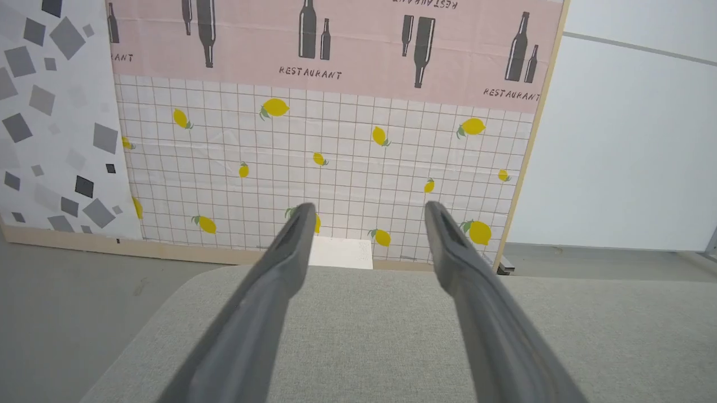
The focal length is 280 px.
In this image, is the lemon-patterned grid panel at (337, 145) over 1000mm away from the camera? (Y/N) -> N.
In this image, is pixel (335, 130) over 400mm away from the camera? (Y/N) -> Y.
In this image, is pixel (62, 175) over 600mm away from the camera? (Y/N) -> Y.
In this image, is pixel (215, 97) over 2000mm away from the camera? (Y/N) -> N.
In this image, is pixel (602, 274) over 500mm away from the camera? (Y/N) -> Y.
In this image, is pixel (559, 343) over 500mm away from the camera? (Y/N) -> N.
